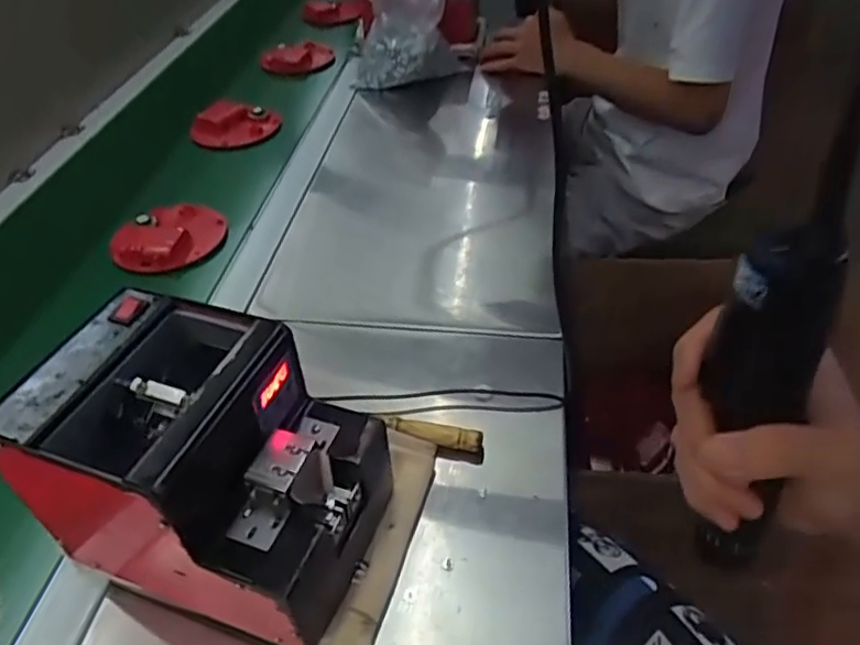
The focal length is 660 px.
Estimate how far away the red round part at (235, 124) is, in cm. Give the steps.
Endpoints: (191, 126), (281, 125)
Real size ≈ 12.5 cm
Apparent size = √((281 - 191)² + (126 - 125)²) = 90 px
Distance from the camera = focal length · real size / apparent size = 660 · 12.5 / 90 = 91.7 cm
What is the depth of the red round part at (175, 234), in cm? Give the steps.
Endpoints: (108, 250), (228, 226)
Real size ≈ 13.2 cm
Apparent size = √((228 - 108)² + (250 - 226)²) = 122 px
Distance from the camera = focal length · real size / apparent size = 660 · 13.2 / 122 = 71.4 cm
